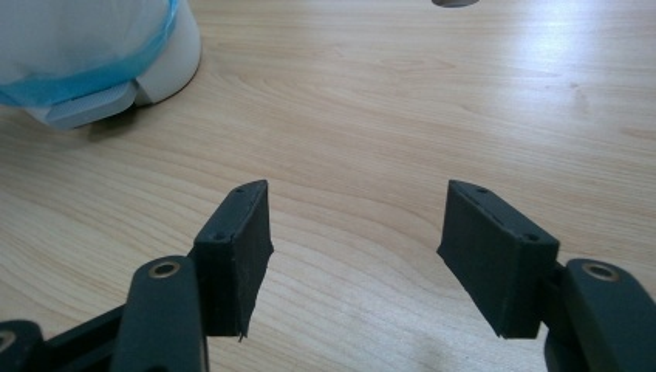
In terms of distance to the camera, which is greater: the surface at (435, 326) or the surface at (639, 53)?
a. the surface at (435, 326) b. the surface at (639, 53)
b

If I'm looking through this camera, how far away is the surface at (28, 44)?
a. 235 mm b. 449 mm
a

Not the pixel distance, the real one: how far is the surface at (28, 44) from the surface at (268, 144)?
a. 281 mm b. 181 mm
b

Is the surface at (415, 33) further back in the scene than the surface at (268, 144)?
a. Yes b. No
a

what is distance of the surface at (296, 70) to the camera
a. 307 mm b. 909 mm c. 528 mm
a

